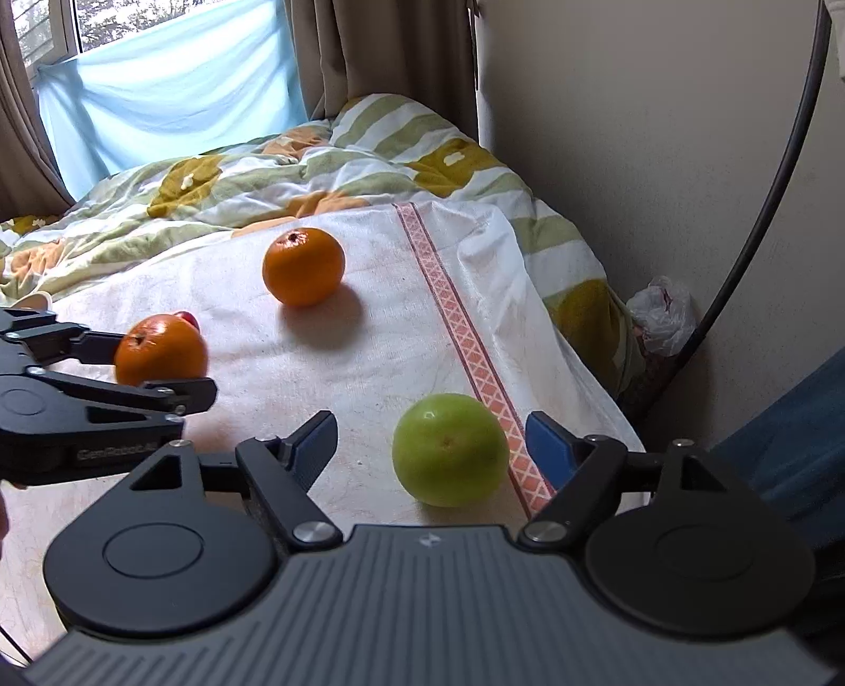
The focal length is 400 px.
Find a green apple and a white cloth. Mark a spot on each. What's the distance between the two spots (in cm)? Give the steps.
Green apple: at (450, 444), depth ≈ 15.2 cm
White cloth: at (359, 355), depth ≈ 24.8 cm
Gap in the image plane ≈ 5.9 cm
Depth gap = 24.8 - 15.2 = 9.6 cm
Total distance = √(gap in the image plane² + depth gap²) = √(5.9² + 9.6²) = 11.3 cm
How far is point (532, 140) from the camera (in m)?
1.021
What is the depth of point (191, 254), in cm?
35.6
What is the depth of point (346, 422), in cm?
21.3
